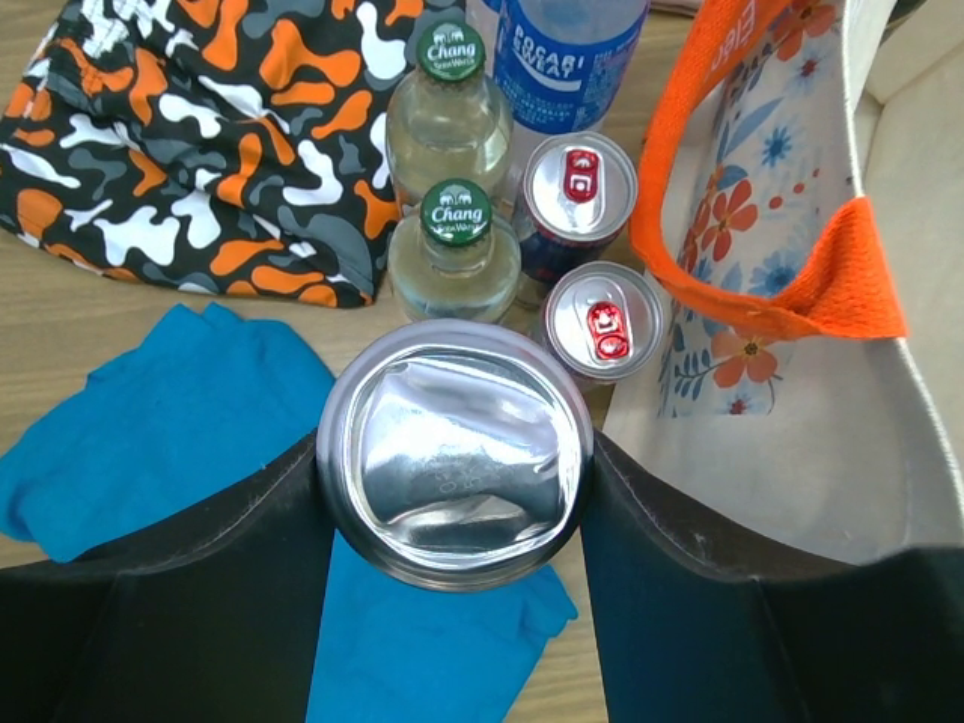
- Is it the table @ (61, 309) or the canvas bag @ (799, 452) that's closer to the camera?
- the canvas bag
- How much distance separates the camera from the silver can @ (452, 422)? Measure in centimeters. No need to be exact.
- 12 centimeters
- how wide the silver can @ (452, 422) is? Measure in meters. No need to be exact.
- 0.06 meters
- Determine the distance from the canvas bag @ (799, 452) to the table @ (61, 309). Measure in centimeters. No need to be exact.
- 42 centimeters
